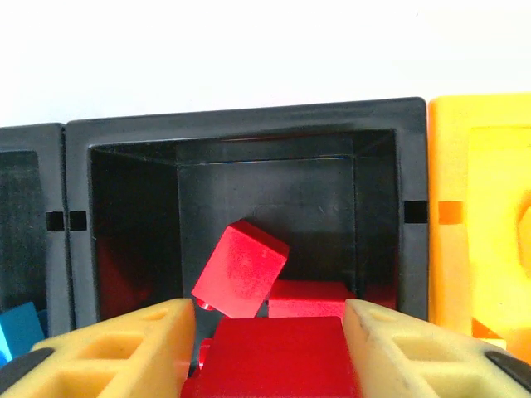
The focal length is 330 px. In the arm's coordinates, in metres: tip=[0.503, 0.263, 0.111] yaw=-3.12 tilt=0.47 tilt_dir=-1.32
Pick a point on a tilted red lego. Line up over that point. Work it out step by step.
Tilted red lego: at (241, 266)
Going straight down, the gripper lands at: (268, 315)
Gap right in the image ≈ -0.019 m
Gap up in the image ≈ 0.001 m
Image right, in the arm's axes = (cos(yaw), sin(yaw)) = (cos(-3.12), sin(-3.12)) = (-1.000, -0.022)
Image up, in the arm's axes = (-sin(yaw), cos(yaw)) = (0.022, -1.000)
Move = gap right × image right + gap up × image up = -0.019 × (-1.000, -0.022) + 0.001 × (0.022, -1.000) = (0.019, -0.001) m
New position = tip + move = (0.503, 0.263) + (0.019, -0.001) = (0.522, 0.262) m
Distance to move = √(0.019² + (-0.001)²) = 0.019 m
Lined up already (within 0.02 m)? 0.019 < 0.02, so yes
